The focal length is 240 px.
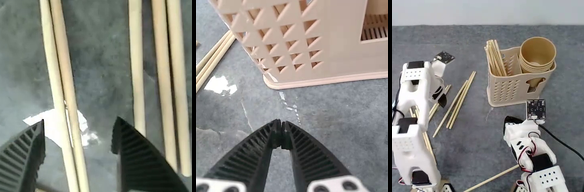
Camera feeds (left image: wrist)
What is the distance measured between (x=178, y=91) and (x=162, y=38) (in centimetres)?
3.1

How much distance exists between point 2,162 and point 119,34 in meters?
0.083

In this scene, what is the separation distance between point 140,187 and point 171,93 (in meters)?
0.070

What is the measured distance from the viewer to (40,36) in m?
0.123

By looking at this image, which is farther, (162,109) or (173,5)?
(162,109)

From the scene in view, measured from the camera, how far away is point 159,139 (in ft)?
0.509

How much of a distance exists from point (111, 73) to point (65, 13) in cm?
4.0

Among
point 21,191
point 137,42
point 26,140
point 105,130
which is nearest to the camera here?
point 21,191

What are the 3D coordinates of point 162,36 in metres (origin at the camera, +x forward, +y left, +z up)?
(0.127, -0.033, 0.030)

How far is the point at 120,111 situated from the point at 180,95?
33 mm

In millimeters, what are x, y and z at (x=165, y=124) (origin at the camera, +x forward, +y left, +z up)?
(146, -39, -16)

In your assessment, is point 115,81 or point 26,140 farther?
point 115,81

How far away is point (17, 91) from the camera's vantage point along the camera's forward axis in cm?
13.3

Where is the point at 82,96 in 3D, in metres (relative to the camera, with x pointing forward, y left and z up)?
(0.138, 0.008, 0.000)

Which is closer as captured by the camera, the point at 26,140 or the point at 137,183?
the point at 137,183

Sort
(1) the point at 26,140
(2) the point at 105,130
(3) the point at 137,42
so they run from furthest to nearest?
1. (2) the point at 105,130
2. (3) the point at 137,42
3. (1) the point at 26,140

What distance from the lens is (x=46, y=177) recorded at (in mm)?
157

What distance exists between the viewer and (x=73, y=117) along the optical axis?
0.459 ft

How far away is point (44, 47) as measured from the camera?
0.125 metres

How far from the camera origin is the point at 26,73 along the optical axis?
13.0cm

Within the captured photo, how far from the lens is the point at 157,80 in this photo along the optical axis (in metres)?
0.140

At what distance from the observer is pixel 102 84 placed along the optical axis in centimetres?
13.7

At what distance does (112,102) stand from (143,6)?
0.175 ft
